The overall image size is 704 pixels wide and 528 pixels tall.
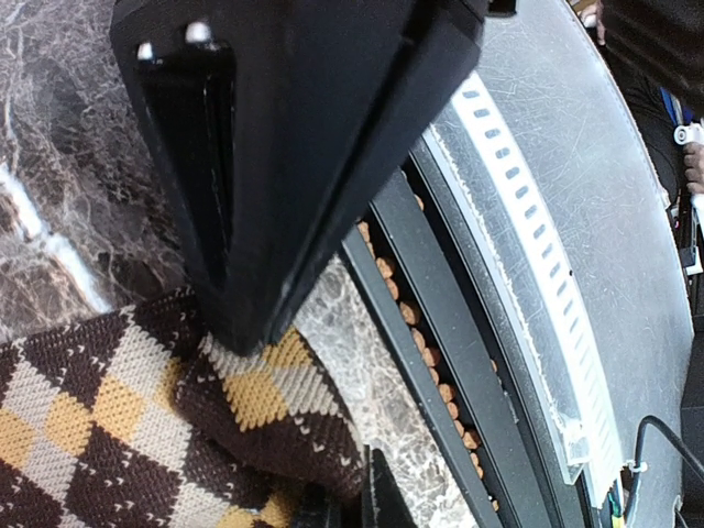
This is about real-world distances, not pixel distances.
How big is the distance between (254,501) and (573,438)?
165mm

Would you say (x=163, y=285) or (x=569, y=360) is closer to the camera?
(x=163, y=285)

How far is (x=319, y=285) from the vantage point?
0.109 meters

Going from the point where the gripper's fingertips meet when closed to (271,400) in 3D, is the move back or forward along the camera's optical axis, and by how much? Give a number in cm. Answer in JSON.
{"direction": "back", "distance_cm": 1.7}

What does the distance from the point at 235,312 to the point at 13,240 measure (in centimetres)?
6.3

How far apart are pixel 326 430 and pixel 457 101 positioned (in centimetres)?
15.0

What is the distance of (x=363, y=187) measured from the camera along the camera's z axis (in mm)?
64

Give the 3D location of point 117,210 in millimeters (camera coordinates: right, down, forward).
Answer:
(-58, -14, 84)

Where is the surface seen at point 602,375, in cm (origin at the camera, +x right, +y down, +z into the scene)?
(15.8, 6.7, 18.6)

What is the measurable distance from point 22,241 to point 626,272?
340mm

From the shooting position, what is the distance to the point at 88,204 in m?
0.080

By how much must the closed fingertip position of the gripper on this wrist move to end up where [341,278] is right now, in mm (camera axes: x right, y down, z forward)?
(-3, -50, 21)

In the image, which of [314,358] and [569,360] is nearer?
[314,358]

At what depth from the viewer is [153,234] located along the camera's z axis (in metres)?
0.088

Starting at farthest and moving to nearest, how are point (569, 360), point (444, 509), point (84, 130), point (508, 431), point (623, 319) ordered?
point (623, 319) > point (569, 360) > point (508, 431) > point (444, 509) > point (84, 130)

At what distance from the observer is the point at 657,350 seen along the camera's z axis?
259 mm

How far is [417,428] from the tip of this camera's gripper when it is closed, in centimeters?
3.3

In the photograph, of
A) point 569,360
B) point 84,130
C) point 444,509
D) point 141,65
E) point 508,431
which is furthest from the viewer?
point 569,360

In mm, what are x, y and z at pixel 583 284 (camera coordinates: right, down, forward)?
(139, 11, 188)

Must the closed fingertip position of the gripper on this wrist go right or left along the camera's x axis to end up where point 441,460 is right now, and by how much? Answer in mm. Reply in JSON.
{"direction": "right", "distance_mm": 33}

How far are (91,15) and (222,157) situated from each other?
8.3 cm

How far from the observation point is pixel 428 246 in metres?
0.134

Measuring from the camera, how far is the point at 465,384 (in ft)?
0.429

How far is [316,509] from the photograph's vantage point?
0.064 m

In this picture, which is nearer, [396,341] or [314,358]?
[314,358]

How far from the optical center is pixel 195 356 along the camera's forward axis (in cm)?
7.7
